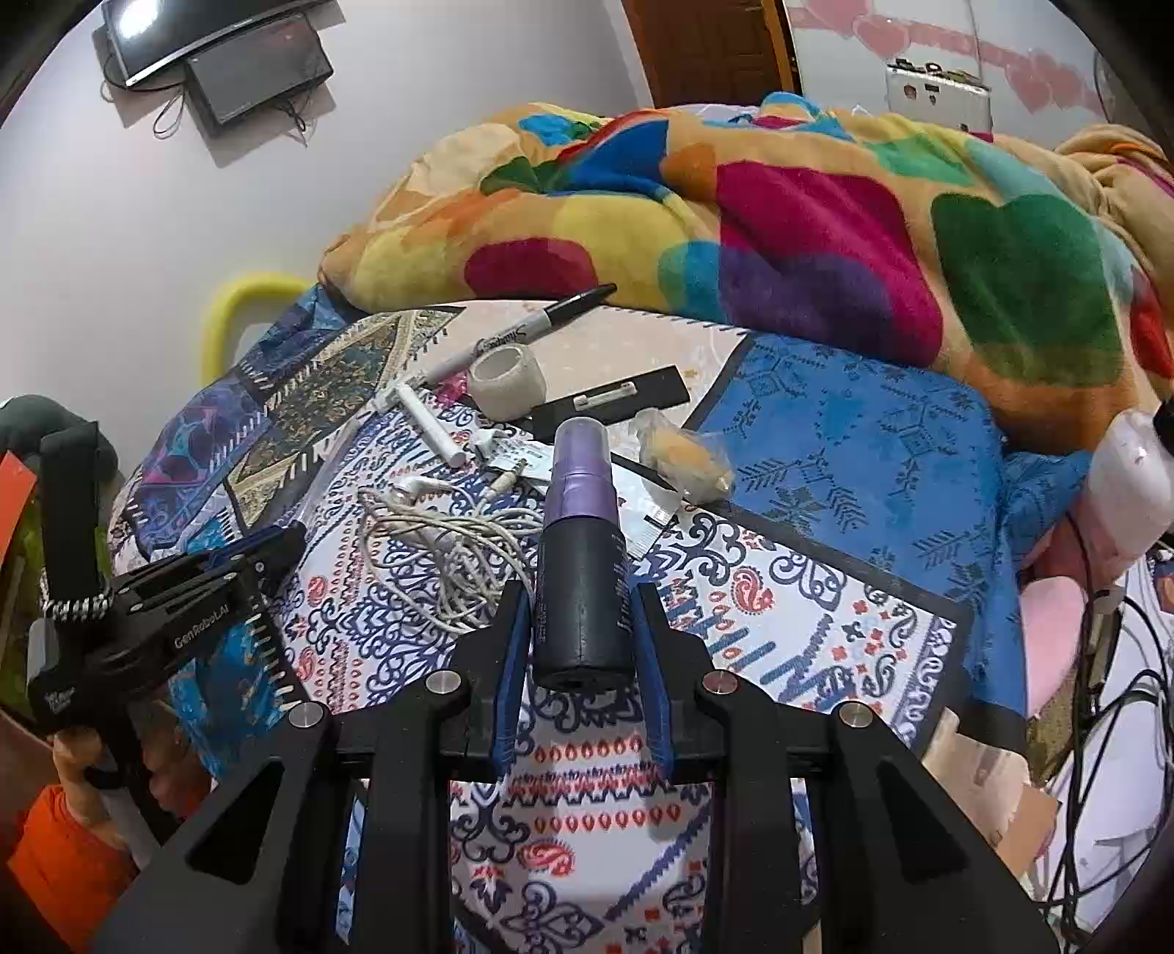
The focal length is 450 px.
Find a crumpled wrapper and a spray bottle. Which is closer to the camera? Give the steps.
Crumpled wrapper: at (682, 456), depth ≈ 15.6 cm
Spray bottle: at (579, 543), depth ≈ 11.6 cm
Depths: 11.6 < 15.6
Answer: spray bottle
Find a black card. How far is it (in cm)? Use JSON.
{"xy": [616, 404], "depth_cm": 20.7}
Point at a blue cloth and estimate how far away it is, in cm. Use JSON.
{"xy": [866, 456], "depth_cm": 15.2}
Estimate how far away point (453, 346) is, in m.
0.30
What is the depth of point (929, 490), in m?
0.13
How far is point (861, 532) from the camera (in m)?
0.14
